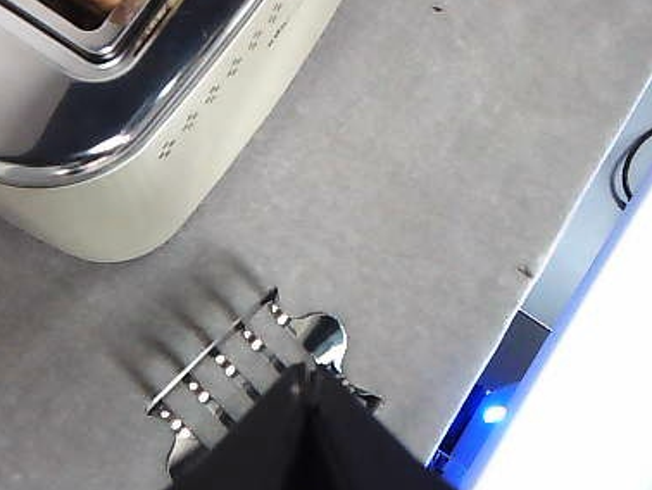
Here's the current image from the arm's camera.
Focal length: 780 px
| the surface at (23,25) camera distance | 0.243 m |
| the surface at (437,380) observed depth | 0.425 m |
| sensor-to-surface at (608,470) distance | 0.425 m |
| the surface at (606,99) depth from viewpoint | 0.467 m |
